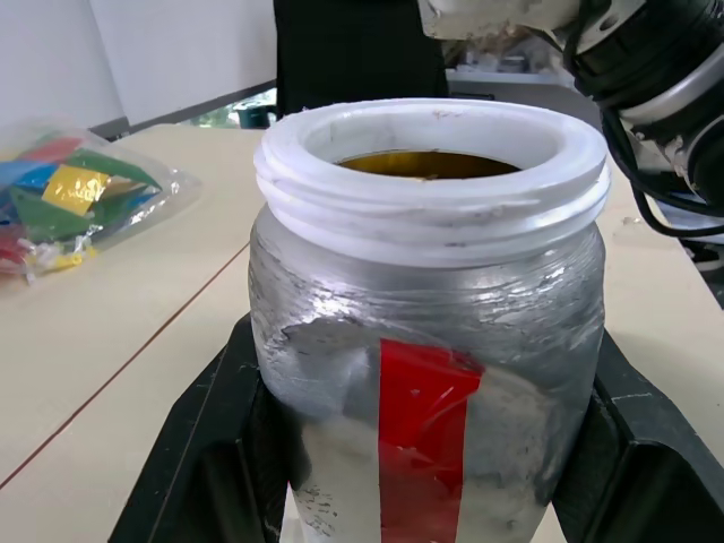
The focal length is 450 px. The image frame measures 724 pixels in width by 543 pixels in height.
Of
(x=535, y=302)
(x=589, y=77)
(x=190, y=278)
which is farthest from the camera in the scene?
(x=190, y=278)

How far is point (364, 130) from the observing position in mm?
70

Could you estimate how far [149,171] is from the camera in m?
0.470

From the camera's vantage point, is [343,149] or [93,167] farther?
[93,167]

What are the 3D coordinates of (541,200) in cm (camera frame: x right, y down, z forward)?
(2.0, -0.8, 5.1)

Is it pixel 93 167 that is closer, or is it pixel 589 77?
pixel 589 77

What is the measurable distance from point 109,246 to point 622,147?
40.6cm

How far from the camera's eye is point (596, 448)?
0.061m

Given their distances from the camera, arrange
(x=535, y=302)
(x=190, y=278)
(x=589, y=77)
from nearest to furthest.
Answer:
(x=535, y=302) → (x=589, y=77) → (x=190, y=278)

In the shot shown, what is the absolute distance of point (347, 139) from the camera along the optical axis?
6.9 centimetres

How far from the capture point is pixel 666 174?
0.761 ft

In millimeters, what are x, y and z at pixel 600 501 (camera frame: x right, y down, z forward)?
(33, 32, 61)

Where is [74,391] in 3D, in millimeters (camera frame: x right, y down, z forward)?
(-169, 71, 261)

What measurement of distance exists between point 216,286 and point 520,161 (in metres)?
0.316

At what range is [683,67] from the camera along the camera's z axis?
193 mm

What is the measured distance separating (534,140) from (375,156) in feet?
0.079

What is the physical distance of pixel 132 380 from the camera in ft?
0.878

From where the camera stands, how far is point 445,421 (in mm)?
55

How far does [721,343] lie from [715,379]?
3.6 cm

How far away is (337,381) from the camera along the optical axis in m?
0.057

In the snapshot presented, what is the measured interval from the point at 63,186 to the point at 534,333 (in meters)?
0.420

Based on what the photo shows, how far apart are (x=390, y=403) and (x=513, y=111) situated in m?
0.047

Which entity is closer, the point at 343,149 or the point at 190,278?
the point at 343,149
